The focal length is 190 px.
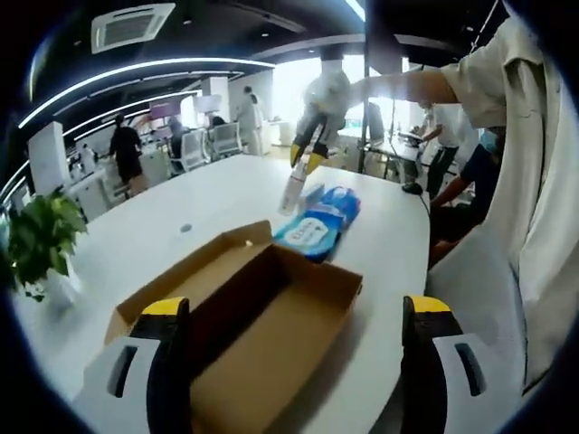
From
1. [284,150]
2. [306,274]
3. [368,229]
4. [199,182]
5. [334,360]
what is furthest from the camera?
[284,150]

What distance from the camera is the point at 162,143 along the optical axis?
2.471 metres

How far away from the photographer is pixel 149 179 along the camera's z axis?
86.99 inches

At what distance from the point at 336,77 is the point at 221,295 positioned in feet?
1.199

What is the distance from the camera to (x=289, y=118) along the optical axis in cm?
473.9

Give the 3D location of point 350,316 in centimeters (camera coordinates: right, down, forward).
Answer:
(8.8, 16.4, 27.2)

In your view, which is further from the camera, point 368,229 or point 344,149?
point 344,149

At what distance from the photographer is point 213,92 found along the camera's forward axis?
181.55 inches

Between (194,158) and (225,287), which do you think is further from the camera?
(194,158)

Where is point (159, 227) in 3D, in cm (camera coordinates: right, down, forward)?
(-43.6, 3.8, 49.5)

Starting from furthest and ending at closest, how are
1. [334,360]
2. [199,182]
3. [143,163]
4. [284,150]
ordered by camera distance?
1. [284,150]
2. [143,163]
3. [199,182]
4. [334,360]

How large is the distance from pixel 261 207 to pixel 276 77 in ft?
18.259

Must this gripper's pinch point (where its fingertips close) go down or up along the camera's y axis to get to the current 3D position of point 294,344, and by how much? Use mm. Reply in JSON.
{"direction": "down", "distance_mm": 137}

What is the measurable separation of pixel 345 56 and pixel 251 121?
297.1cm

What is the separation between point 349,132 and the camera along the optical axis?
2.368 metres

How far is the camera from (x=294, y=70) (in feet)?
13.675

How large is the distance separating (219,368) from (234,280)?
0.458 ft

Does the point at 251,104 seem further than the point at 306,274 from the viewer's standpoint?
Yes

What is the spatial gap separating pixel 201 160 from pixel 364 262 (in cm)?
278.9

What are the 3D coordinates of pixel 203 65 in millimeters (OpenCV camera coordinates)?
(-2455, -3940, 3403)

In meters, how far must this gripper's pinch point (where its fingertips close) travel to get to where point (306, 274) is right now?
0.175

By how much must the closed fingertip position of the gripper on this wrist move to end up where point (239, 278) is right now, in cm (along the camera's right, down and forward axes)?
(-7.8, 3.8, 12.6)

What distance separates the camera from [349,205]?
504 mm

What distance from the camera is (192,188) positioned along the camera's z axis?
0.757m

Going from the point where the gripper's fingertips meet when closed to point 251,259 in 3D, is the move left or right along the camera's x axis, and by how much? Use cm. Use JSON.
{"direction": "left", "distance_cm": 6.2}

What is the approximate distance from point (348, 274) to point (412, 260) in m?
0.229

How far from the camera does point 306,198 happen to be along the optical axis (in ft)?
1.673
